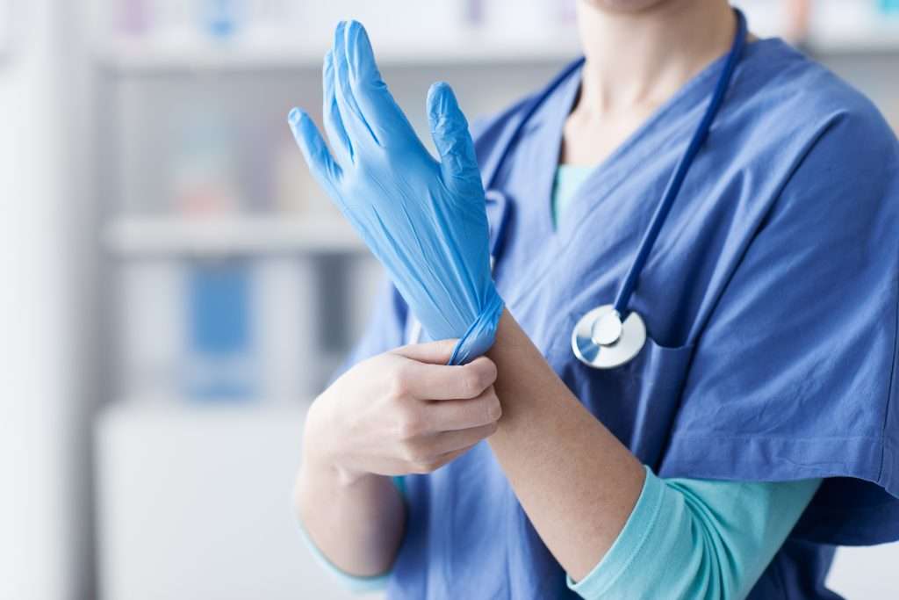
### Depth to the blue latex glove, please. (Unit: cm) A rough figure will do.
100

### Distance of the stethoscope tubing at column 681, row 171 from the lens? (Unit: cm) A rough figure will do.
115

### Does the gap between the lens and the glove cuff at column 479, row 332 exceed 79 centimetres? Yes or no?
Yes.

